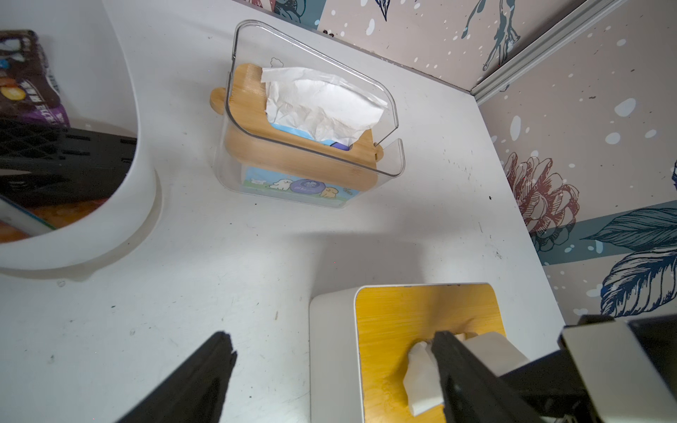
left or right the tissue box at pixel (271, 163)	Left
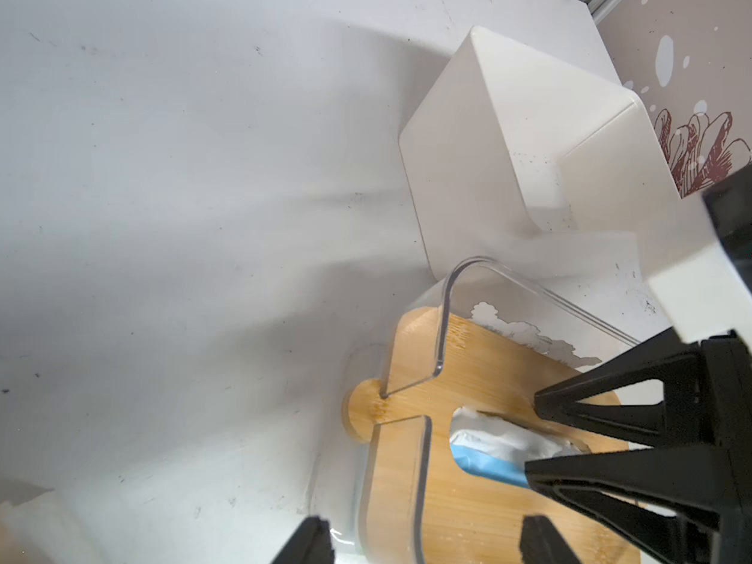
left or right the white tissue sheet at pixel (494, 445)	Right
